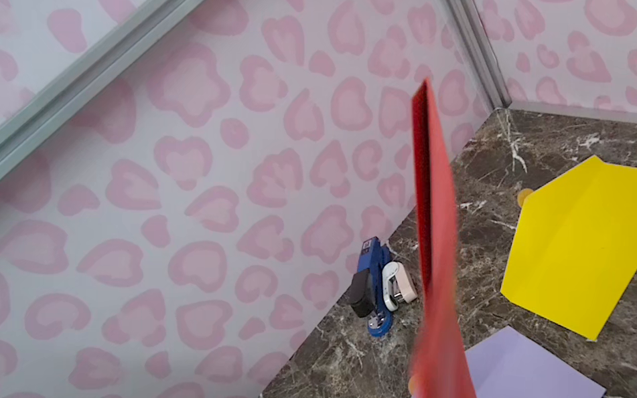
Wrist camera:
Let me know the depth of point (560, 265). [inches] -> ~18 in.
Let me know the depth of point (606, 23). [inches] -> ~21 in.
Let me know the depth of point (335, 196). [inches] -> ~28 in.
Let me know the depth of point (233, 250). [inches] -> ~26 in.
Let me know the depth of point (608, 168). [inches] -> ~20 in.
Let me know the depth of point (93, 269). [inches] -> ~24 in.
